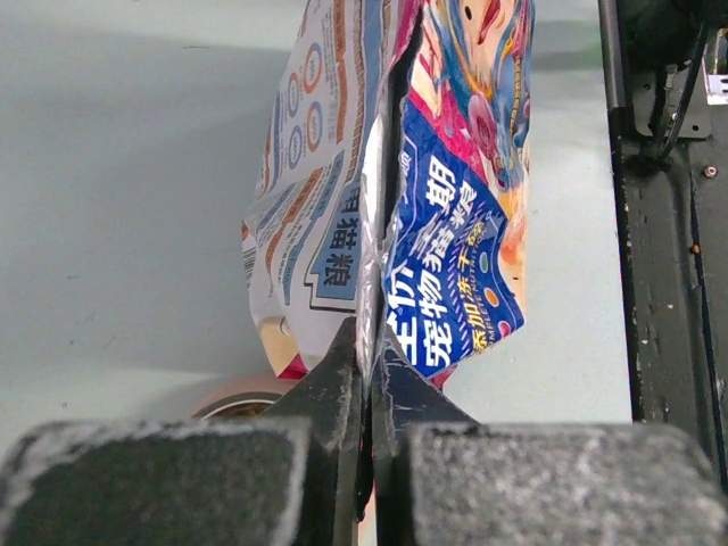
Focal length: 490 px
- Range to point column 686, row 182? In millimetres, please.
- 422 millimetres
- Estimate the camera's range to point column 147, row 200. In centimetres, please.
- 43.3 centimetres
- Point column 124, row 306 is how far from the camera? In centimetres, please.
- 41.1 centimetres
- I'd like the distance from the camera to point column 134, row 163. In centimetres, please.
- 44.1 centimetres
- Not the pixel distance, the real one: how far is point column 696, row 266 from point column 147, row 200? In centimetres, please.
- 47.8 centimetres
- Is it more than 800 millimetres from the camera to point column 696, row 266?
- No
